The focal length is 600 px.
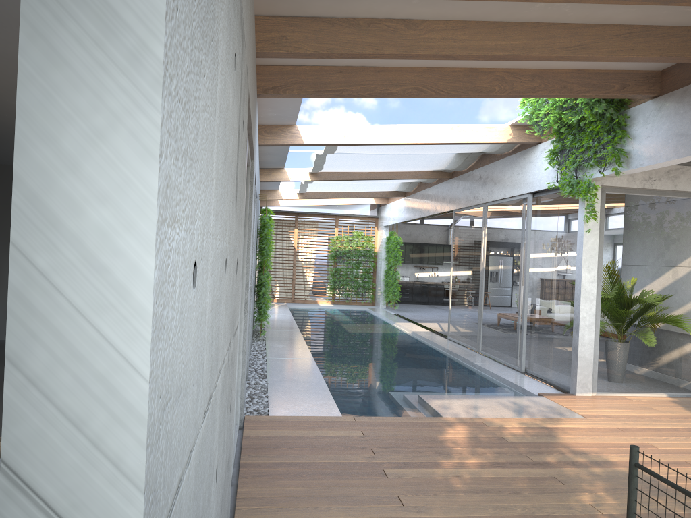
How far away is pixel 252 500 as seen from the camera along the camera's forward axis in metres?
3.88

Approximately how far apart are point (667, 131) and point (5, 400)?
665 centimetres

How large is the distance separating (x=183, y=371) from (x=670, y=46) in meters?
5.31

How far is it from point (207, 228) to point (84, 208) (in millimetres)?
568

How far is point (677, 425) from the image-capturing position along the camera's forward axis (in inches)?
247

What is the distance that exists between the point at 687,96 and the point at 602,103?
3.27ft

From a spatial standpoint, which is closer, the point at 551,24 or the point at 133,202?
the point at 133,202

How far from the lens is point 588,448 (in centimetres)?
533

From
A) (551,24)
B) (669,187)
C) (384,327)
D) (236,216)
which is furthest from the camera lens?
(384,327)

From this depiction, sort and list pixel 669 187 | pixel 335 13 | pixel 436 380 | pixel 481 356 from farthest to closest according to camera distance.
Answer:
pixel 481 356, pixel 436 380, pixel 669 187, pixel 335 13

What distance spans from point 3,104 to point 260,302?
6.14 meters

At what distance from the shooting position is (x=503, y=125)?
870 centimetres

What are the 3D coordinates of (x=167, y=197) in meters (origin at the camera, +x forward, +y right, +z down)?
(0.66, -0.20, -0.07)

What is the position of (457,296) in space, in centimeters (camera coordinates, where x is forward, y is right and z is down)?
(1219, 229, 76)

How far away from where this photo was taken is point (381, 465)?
464 cm

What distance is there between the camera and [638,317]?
25.2ft

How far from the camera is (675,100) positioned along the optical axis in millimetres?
5913

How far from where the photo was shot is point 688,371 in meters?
7.78

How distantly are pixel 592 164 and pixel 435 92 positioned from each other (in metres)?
2.67

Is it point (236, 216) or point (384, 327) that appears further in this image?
point (384, 327)

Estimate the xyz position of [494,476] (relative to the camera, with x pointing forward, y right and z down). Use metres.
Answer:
(4.51, 1.13, 1.64)

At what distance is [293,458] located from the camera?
4700 millimetres

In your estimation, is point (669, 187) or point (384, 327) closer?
point (669, 187)
